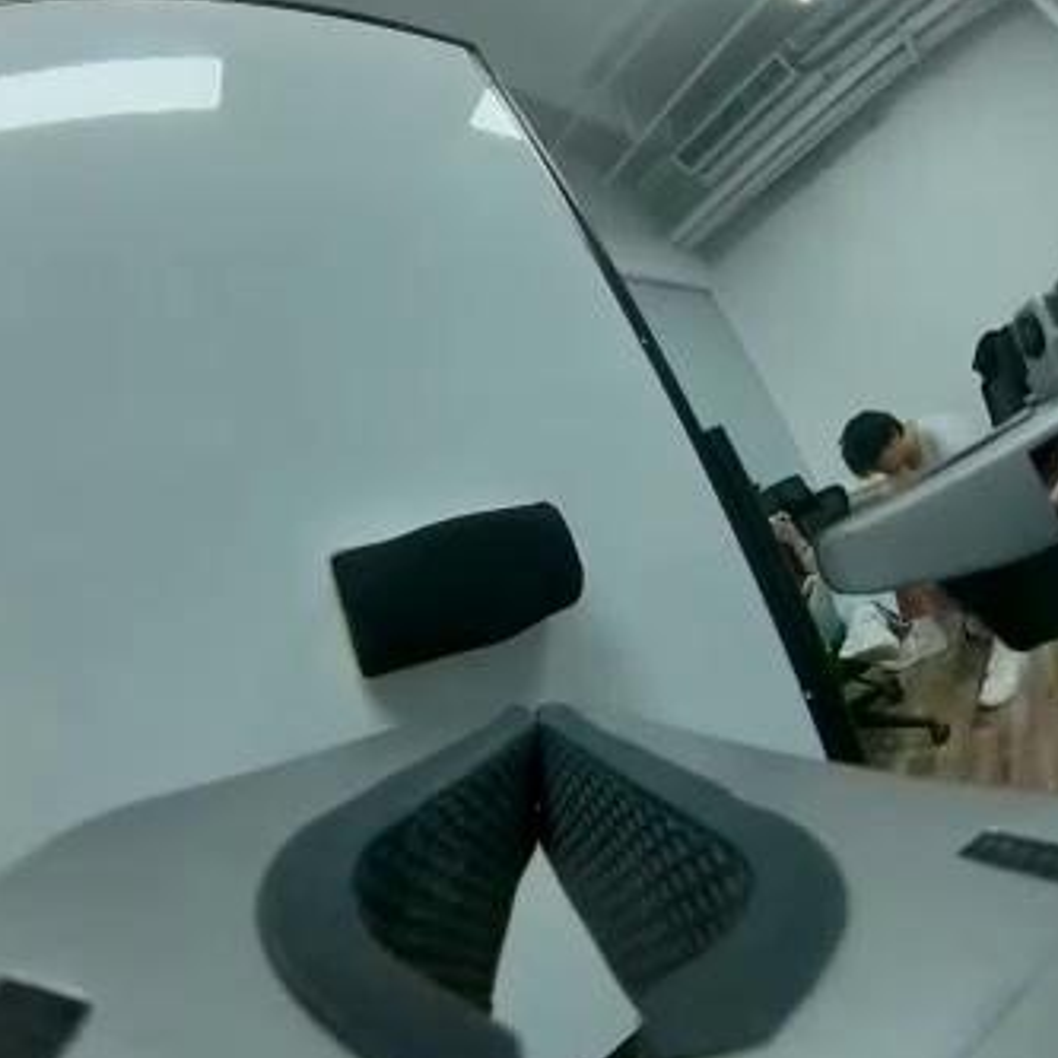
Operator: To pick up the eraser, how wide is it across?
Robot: About 5.2 centimetres.
